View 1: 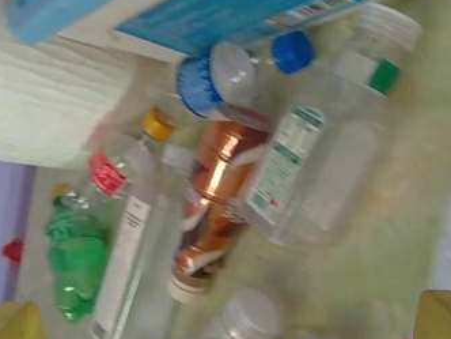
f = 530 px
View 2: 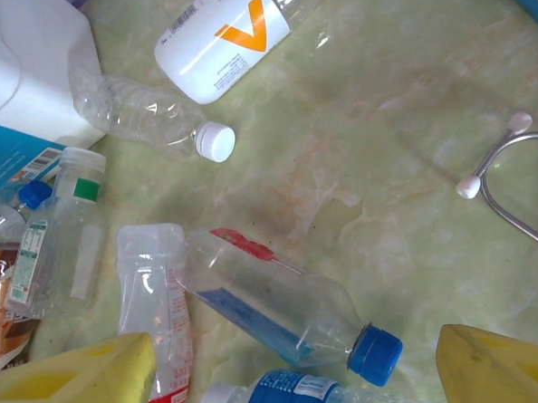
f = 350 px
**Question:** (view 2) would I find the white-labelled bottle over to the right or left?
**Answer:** Left.

